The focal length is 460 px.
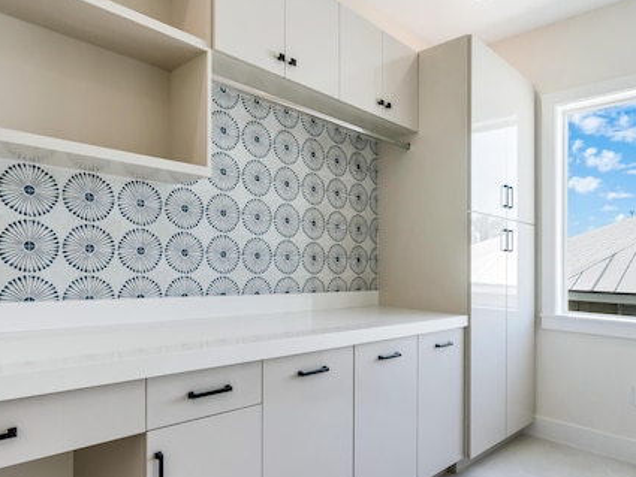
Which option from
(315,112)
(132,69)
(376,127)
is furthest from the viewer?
(376,127)

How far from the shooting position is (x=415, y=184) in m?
2.71

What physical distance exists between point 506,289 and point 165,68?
2178mm

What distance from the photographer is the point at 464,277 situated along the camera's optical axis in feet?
8.00

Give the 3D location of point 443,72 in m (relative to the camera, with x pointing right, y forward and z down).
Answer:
(0.71, 2.60, -0.94)

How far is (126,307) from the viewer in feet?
5.82

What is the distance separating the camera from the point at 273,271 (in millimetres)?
2324

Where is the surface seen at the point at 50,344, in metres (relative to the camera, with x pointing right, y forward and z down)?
(-0.76, 1.32, 0.30)

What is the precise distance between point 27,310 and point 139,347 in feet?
1.72

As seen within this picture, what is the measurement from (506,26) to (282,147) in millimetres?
1900

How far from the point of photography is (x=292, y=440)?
5.19 feet

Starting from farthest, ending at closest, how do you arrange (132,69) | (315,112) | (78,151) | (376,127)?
(376,127), (315,112), (132,69), (78,151)

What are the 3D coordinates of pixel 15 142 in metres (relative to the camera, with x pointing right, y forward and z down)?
(-0.86, 1.34, -0.27)

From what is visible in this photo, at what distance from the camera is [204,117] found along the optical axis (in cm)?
176

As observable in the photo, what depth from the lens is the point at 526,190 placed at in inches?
116

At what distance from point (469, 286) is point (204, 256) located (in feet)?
4.52

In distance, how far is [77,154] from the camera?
1461 mm

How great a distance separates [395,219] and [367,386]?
1.21m

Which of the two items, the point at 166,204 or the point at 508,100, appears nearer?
the point at 166,204

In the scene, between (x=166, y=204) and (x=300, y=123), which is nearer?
(x=166, y=204)

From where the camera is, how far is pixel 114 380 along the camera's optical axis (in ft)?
3.78

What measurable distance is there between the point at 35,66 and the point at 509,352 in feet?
8.96

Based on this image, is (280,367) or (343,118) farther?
(343,118)
